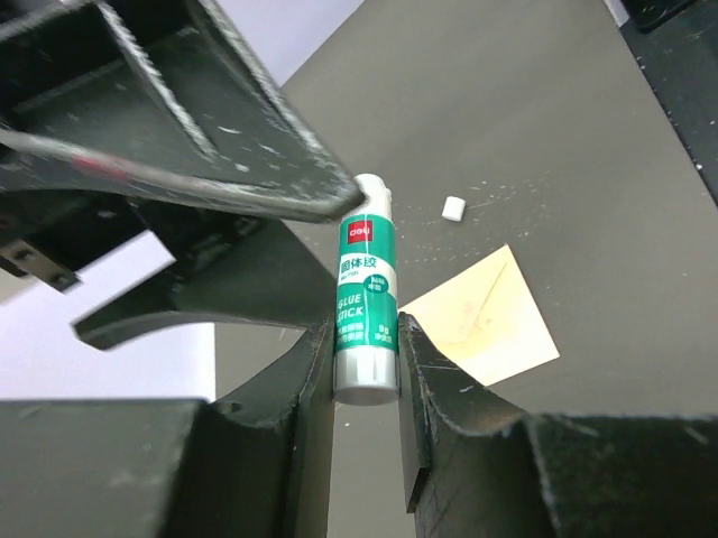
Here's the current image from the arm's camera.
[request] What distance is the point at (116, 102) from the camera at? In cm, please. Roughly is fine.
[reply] Approx. 11 cm
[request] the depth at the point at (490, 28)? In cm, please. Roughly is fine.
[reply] Approx. 49 cm
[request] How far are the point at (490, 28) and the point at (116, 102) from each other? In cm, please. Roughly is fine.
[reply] Approx. 48 cm
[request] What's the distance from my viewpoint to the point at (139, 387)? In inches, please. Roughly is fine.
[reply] Approx. 27 in
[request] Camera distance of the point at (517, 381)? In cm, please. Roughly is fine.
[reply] Approx. 38 cm
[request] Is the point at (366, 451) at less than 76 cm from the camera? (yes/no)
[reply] Yes
